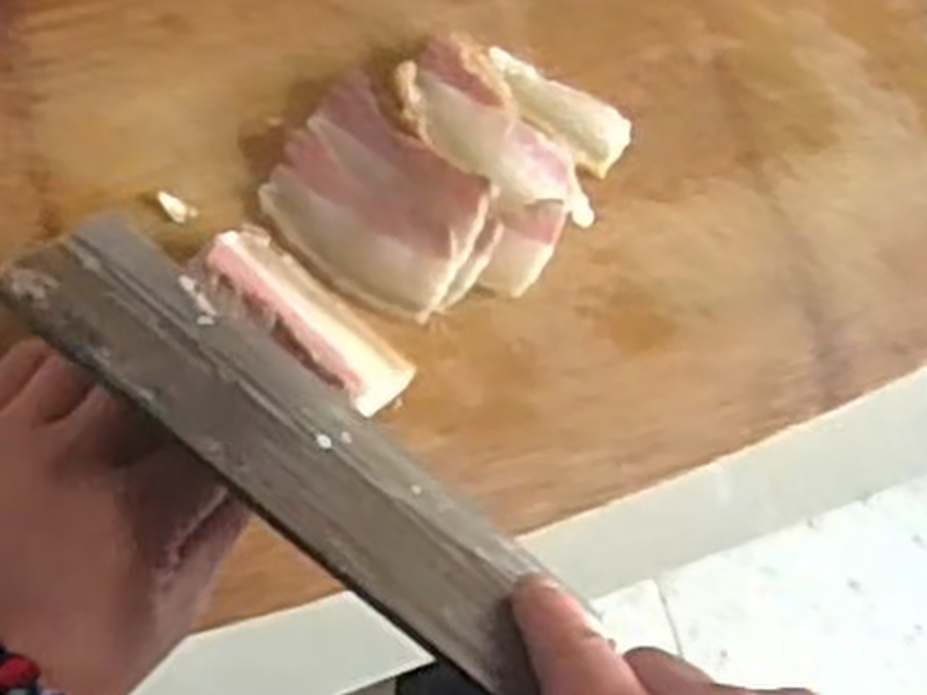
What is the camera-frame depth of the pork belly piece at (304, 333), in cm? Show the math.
Edge pixels: (211, 235), (399, 399)
True size parallel to the image plane ≈ 8.4 cm
Apparent size = √((399 - 211)² + (399 - 235)²) = 249 px
Focal length ≈ 1450 px
Depth = focal length · true size / apparent size = 1450 · 8.4 / 249 = 48.9 cm
